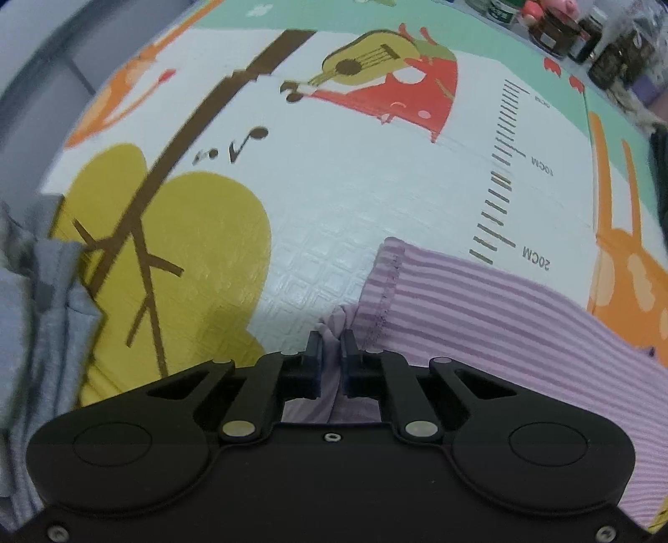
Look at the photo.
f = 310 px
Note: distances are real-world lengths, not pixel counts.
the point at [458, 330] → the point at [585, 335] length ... 11.2 cm
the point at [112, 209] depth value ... 20.9 cm
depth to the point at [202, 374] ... 7.6 cm
